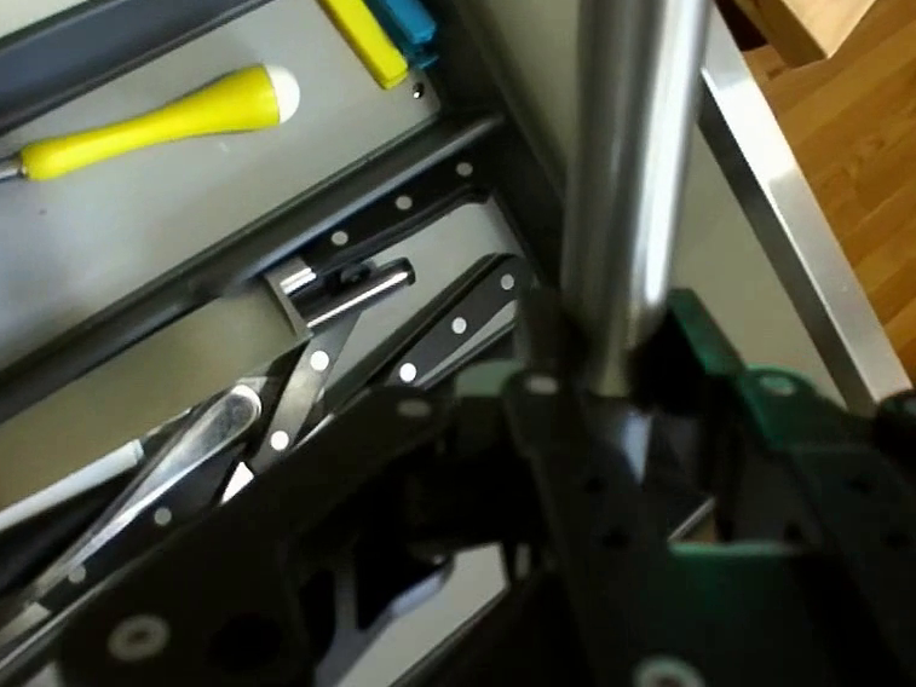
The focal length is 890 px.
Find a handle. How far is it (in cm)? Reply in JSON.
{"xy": [248, 102], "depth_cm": 37.7}
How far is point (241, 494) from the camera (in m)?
0.103
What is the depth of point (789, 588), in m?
0.091
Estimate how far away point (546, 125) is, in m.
0.414
